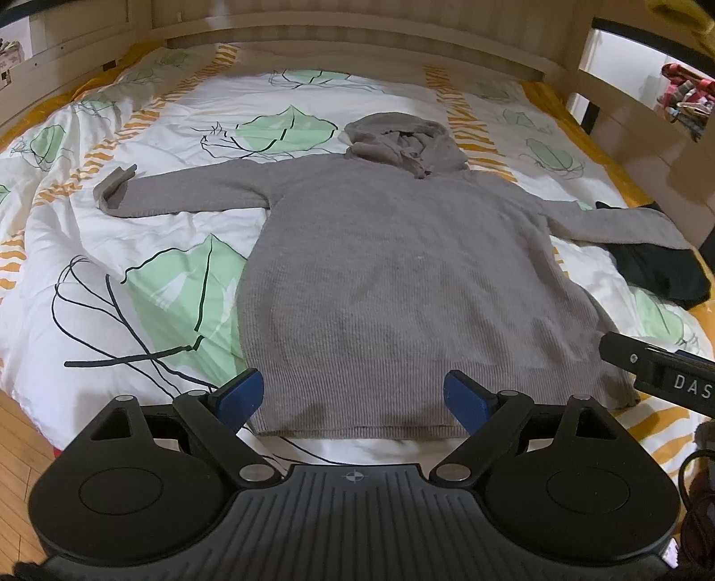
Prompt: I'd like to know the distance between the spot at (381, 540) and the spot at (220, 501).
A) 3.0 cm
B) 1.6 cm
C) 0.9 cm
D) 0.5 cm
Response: A

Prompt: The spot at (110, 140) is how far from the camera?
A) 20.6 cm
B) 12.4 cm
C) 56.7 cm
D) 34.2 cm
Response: C

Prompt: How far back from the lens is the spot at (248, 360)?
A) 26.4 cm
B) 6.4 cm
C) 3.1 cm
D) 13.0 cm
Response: A

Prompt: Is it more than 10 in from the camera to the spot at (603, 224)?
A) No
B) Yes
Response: B

